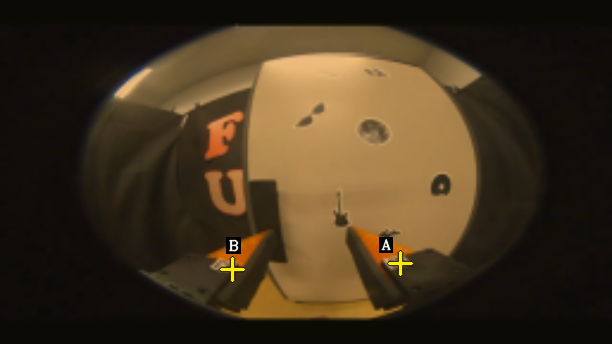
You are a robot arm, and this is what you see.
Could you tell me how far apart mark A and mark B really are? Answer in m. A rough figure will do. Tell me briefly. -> Somewhere around 0.10 meters.
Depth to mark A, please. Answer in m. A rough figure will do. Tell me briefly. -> Mark A sits about 0.07 meters away.
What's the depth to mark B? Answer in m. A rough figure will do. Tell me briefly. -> 0.07 meters, roughly.
